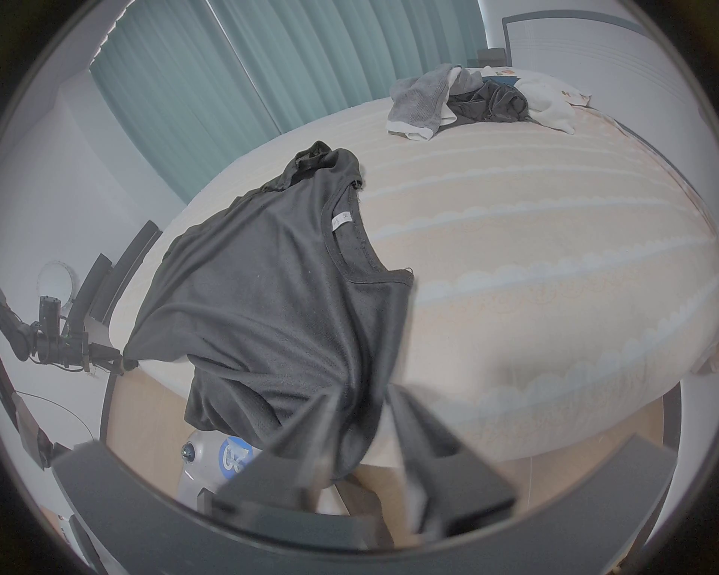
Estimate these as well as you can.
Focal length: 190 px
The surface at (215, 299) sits 198 millimetres from the camera.
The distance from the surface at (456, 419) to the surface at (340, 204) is 231 millimetres.
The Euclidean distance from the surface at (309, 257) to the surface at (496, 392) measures 180 millimetres.
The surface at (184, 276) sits 270 millimetres from the camera.
